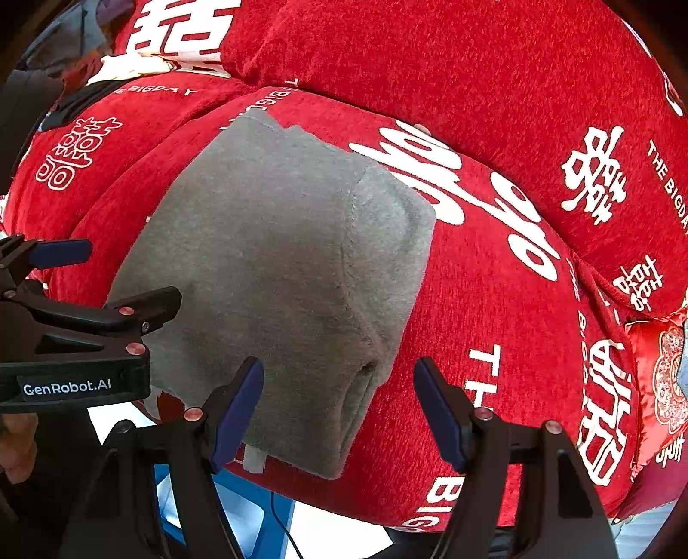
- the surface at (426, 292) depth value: 23.8 centimetres.
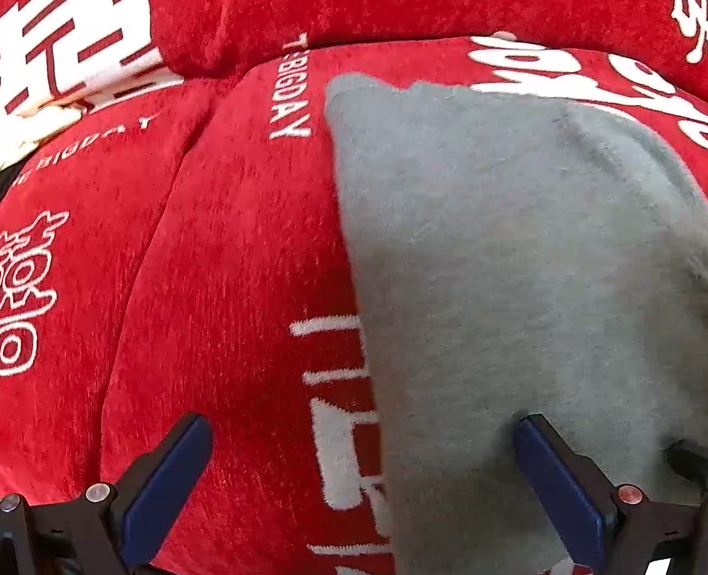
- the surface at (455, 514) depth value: 10.2 centimetres.
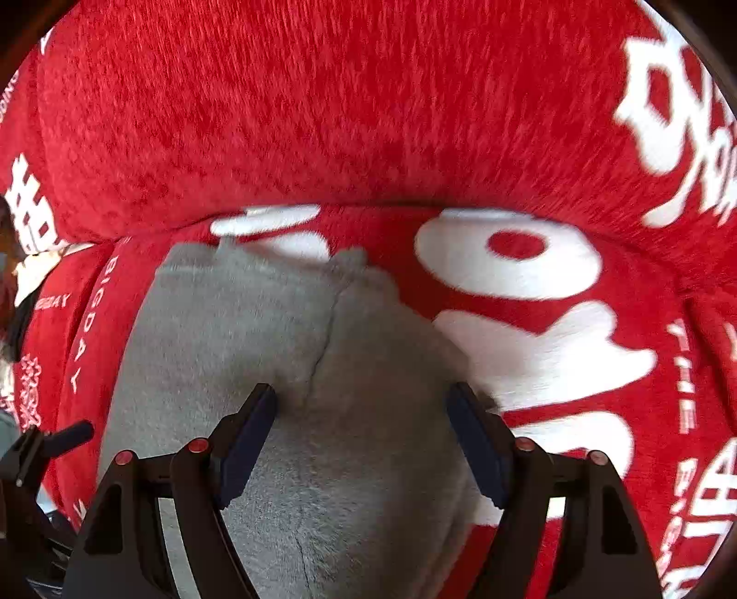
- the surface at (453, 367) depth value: 12.8 centimetres.
